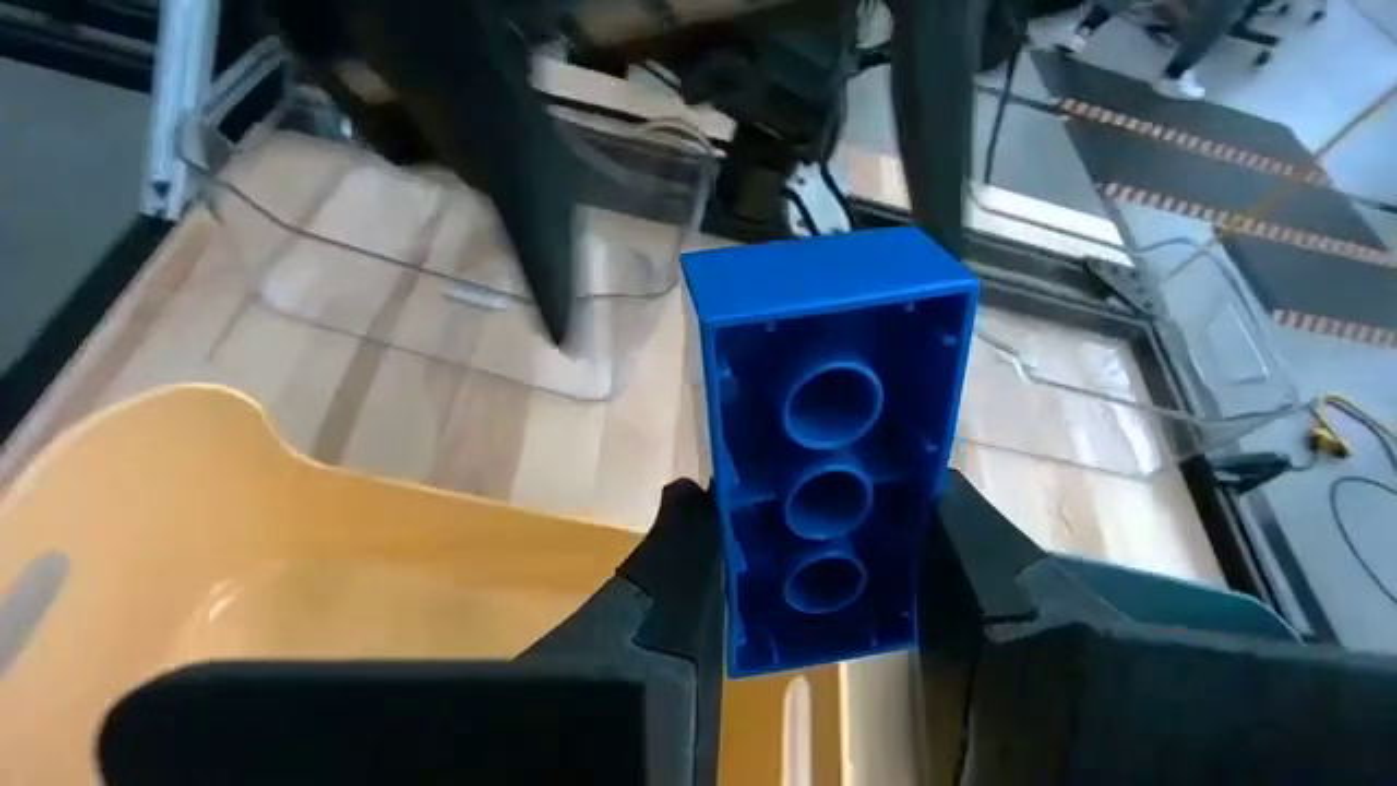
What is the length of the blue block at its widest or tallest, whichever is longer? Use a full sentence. A ruler laid along the blue block would read about 0.05 m.
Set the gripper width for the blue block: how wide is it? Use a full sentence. Side to side, the width of the blue block is about 0.03 m.
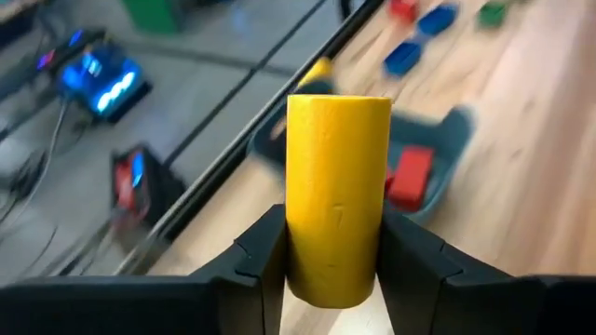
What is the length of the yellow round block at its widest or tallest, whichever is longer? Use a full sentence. A ruler laid along the yellow round block would read about 0.06 m.
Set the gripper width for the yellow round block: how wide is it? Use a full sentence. Side to side, the width of the yellow round block is about 0.03 m.
